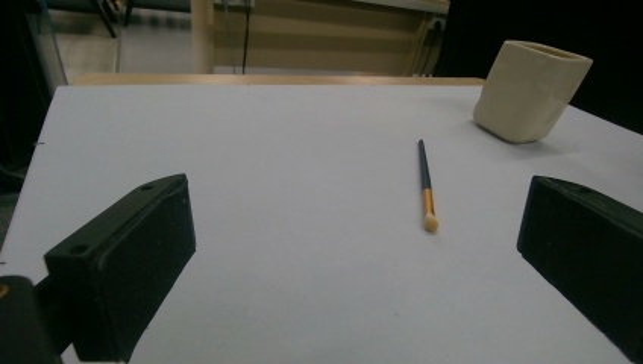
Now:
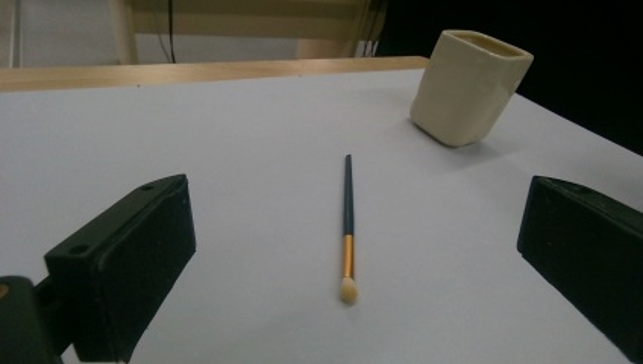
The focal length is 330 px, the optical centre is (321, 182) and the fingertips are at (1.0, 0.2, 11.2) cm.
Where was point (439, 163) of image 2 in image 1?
[500, 156]
